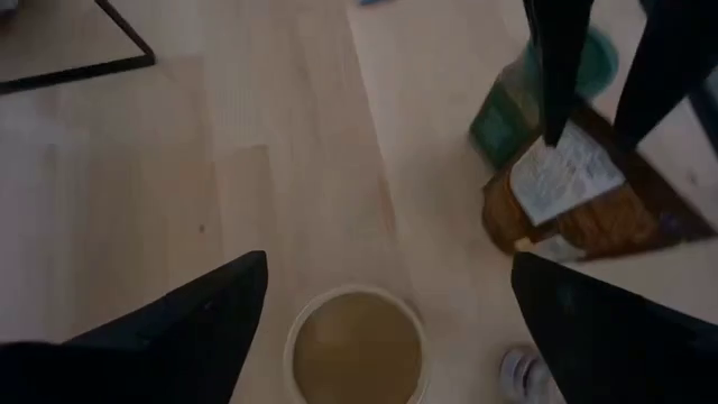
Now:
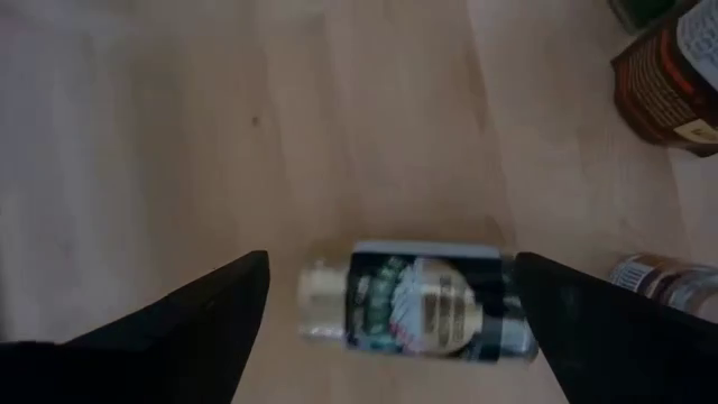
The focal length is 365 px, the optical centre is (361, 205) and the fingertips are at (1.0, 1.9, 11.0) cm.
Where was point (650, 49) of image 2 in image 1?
[500, 183]
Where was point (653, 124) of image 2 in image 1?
[503, 238]
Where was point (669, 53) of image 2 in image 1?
[507, 188]
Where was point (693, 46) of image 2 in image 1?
[518, 185]
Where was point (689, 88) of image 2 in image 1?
[518, 214]
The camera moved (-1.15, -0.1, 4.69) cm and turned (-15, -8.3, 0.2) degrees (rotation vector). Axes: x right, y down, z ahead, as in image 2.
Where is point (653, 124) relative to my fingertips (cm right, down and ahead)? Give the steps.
Match in image 1: (503, 238)
Lens distortion: small
Without the rotation = (503, 238) rotated by (15, 8.3, -0.2) degrees = (570, 140)
Disparity in x = 570 - 653 = -83 px
Pixels from centre = 570 - 361 = 209 px
Depth = (focal length * move right - pixels from centre * move ahead) / disparity = (365 * (-1.15) - 209 * 4.69) / (-83) = (-419.75 - 980.21) / (-83) = -1399.96 / (-83) = 16.9 cm
Right of the camera ≈ 13.7 cm
Down from the camera ≈ -3.8 cm
From the fingertips = (right, down, depth) - fingertips = (13.7, -3.8, 16.9) - (1.0, 1.9, 11.0) = (12.7, -5.7, 5.9) cm
Between the fingers? no
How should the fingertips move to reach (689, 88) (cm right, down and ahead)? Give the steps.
Match in image 1: (518, 214)
Lens distortion: small
Without the rotation = (518, 214) rotated by (15, 8.3, -0.2) degrees = (591, 113)
Disparity in x = 591 - 689 = -98 px
Pixels from centre = 591 - 361 = 230 px
Depth = (focal length * move right - pixels from centre * move ahead) / disparity = (365 * (-1.15) - 230 * 4.69) / (-98) = (-419.75 - 1078.7) / (-98) = -1498.45 / (-98) = 15.3 cm
Right of the camera ≈ 13.9 cm
Down from the camera ≈ -5.0 cm
From the fingertips = (right, down, depth) - fingertips = (13.9, -5.0, 15.3) - (1.0, 1.9, 11.0) = (12.9, -6.9, 4.3) cm
Between the fingers? no
